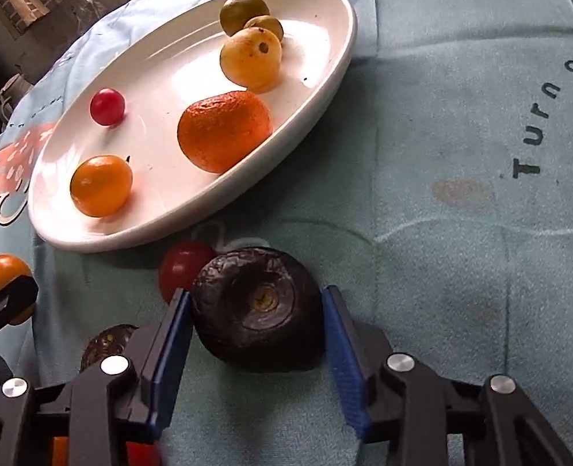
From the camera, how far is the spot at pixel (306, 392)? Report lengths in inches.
4.4 in
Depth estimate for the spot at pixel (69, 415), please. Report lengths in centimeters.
6.0 cm
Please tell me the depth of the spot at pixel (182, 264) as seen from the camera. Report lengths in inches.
5.3 in
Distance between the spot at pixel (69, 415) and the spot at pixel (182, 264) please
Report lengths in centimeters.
8.0 cm
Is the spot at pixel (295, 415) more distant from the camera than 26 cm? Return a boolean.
false
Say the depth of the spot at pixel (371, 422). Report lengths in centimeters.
6.6 cm
